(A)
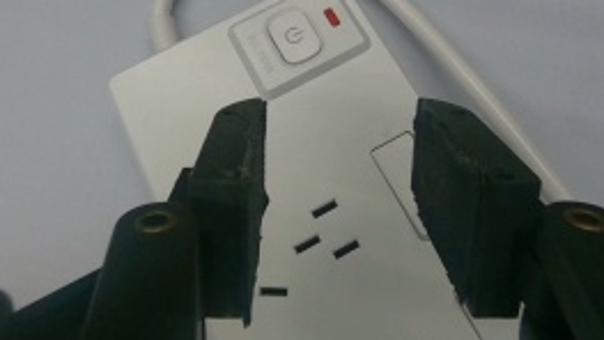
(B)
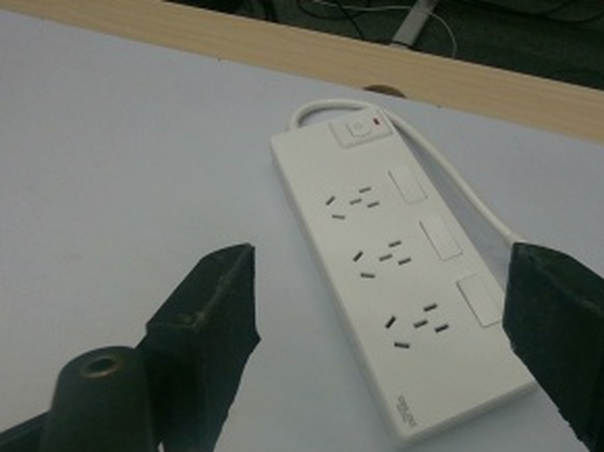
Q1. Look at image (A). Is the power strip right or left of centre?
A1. Left

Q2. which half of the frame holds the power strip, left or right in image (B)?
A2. Right

